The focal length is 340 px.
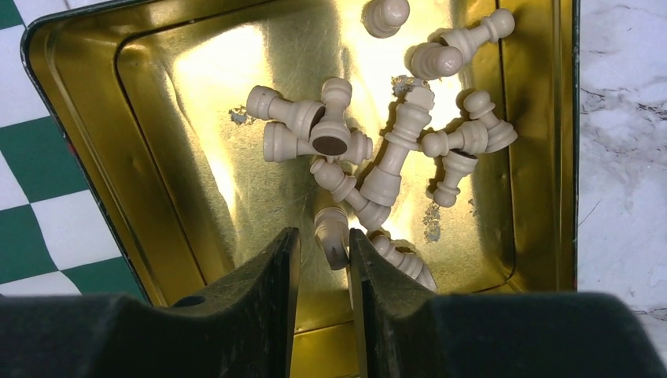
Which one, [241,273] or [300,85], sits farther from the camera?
[300,85]

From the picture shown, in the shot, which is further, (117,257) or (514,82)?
(117,257)

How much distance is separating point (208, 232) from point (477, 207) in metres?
0.141

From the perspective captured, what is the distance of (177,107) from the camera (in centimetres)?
15.5

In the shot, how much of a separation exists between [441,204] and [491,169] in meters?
0.033

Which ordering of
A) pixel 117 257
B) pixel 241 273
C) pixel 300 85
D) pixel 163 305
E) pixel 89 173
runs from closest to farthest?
pixel 241 273
pixel 89 173
pixel 163 305
pixel 300 85
pixel 117 257

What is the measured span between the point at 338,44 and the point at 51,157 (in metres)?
0.146

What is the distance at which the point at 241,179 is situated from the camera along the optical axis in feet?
0.551

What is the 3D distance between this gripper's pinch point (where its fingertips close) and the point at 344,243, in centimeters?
1.0

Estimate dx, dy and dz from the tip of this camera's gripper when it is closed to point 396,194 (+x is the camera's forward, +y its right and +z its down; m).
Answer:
(0.010, 0.033, -0.018)

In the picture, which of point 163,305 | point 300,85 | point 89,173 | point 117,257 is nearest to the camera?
point 89,173

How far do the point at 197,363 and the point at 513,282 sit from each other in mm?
187

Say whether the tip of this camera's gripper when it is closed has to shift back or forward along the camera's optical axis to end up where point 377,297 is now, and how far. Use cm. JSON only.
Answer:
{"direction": "back", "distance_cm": 7.6}

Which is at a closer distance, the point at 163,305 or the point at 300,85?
the point at 163,305

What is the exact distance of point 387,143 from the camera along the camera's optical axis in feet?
0.542

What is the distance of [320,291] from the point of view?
19.1 cm

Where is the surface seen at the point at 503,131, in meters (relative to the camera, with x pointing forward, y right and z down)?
(0.152, 0.075, -0.026)

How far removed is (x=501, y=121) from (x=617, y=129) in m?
0.073

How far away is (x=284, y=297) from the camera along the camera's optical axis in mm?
98

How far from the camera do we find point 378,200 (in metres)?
0.157

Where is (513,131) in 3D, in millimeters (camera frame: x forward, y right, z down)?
(152, 80, -27)

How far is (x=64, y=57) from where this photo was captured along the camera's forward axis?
0.110 meters

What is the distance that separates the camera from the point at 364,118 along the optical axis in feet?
0.529

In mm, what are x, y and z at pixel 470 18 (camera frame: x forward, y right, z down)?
(149, 60, -76)

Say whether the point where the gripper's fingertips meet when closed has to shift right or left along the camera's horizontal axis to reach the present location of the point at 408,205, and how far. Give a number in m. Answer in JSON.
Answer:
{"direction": "right", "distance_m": 0.043}

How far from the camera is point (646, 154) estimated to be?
0.179m
